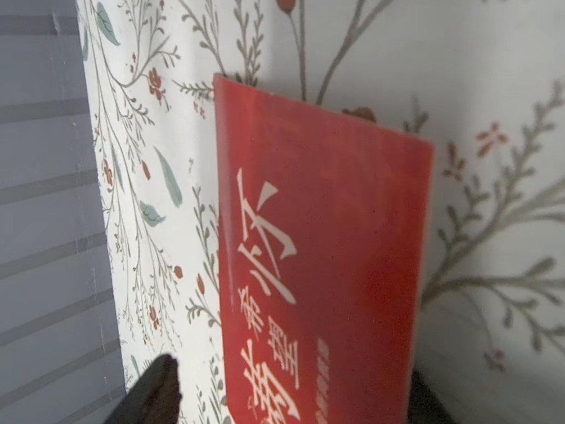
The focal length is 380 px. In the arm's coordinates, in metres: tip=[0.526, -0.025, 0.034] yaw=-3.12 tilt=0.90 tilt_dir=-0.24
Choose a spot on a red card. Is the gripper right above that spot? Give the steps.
Red card: pixel (324, 181)
Going straight down, the gripper lands at: (307, 361)
Offset right in the image ≈ 0.005 m
Offset up in the image ≈ 0.048 m
Image right, in the arm's axes = (cos(yaw), sin(yaw)) = (cos(-3.12), sin(-3.12)) = (-1.000, -0.022)
Image up, in the arm's axes = (-sin(yaw), cos(yaw)) = (0.022, -1.000)
Move = offset right · image right + offset up · image up = 0.005 · (-1.000, -0.022) + 0.048 · (0.022, -1.000) = (-0.004, -0.048) m
New position = tip + move = (0.526, -0.025) + (-0.004, -0.048) = (0.522, -0.073) m
Length of the move = √((-0.004)² + (-0.048)²) = 0.048 m
Lined up (within 0.02 m)? 0.048 ≥ 0.02, so no
